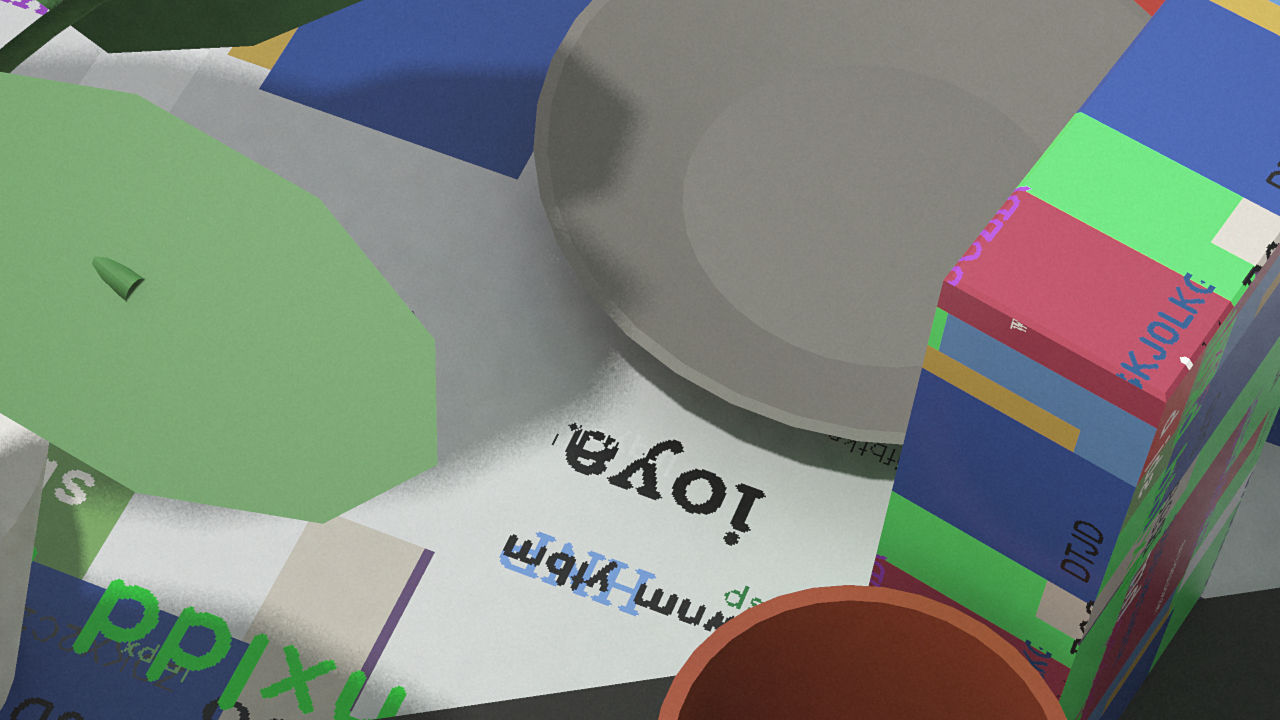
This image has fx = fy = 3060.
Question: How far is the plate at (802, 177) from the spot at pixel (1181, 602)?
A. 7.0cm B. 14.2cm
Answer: B.

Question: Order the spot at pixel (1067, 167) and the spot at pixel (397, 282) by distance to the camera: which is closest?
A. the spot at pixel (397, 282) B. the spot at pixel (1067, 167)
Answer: B.

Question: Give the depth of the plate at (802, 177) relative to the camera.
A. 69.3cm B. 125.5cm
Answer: A.

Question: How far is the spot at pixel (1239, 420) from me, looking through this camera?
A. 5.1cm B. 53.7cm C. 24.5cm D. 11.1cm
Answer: B.

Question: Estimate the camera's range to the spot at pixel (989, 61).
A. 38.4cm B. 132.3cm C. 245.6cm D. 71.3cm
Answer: D.

